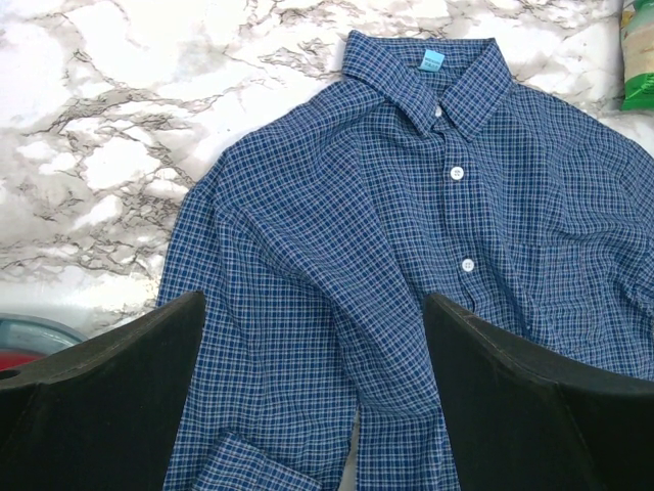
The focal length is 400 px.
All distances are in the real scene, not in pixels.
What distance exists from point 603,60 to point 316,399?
0.51 m

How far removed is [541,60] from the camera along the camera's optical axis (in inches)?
17.85

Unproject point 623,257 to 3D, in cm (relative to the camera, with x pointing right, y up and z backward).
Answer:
(32.4, -0.8, -43.6)

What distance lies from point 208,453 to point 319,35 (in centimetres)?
38.3

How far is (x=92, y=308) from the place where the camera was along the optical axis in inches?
12.42

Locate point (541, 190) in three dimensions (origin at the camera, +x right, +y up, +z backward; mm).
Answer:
(216, 61, -406)

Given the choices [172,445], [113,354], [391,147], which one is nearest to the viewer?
[113,354]

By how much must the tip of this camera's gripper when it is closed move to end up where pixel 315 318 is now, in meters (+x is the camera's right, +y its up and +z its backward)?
(-0.006, -0.041, -0.202)

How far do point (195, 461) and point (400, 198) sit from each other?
11.02 inches

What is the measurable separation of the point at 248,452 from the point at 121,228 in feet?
0.68

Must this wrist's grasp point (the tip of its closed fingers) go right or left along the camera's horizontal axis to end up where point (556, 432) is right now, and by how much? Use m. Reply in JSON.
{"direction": "right", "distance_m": 0.043}

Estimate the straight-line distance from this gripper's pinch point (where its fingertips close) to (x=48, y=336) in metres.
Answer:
0.19

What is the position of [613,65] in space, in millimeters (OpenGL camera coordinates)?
(345, 224, -480)

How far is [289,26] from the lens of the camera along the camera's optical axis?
379 mm

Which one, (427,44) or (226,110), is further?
(427,44)

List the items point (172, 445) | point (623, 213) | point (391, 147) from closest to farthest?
point (172, 445) < point (391, 147) < point (623, 213)

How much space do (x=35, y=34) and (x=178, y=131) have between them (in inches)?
5.22

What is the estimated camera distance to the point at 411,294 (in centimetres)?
36.4

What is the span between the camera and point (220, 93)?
14.04 inches

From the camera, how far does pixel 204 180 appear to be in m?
0.34

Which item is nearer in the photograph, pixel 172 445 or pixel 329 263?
pixel 172 445

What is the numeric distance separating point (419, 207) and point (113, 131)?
279 mm

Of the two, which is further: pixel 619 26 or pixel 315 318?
pixel 619 26

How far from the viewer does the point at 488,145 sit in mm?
416

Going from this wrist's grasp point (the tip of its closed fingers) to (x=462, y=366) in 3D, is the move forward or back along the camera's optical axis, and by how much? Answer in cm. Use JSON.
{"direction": "back", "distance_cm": 4.2}

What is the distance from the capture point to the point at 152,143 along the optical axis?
1.110 ft

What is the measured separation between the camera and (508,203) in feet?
1.36
